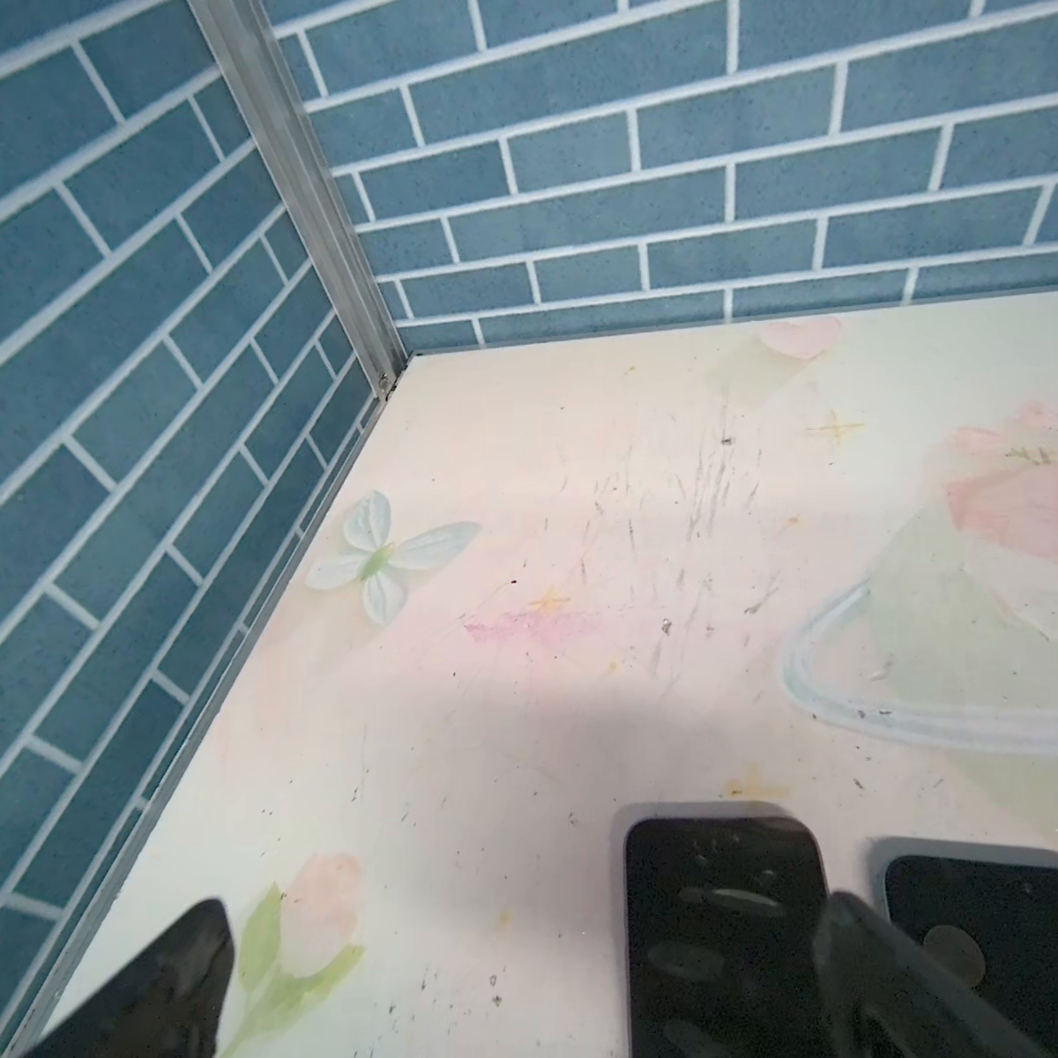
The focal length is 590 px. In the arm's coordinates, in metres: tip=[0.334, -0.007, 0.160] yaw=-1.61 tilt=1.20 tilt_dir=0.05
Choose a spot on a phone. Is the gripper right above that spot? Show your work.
Phone: pixel (721, 879)
Spot straight below the gripper: (612, 1040)
Offset right in the image ≈ 0.047 m
Offset up in the image ≈ 0.044 m
Image right, in the arm's axes = (cos(yaw), sin(yaw)) = (cos(-1.61), sin(-1.61)) = (-0.039, -0.999)
Image up, in the arm's axes = (-sin(yaw), cos(yaw)) = (0.999, -0.039)
Move = offset right × image right + offset up × image up = 0.047 × (-0.039, -0.999) + 0.044 × (0.999, -0.039) = (0.042, -0.049) m
Target = tip + move = (0.334, -0.007) + (0.042, -0.049) = (0.376, -0.056) m
Length of the move = √(0.042² + (-0.049)²) = 0.065 m
Lined up (within 0.02 m)? 0.065 ≥ 0.02, so no
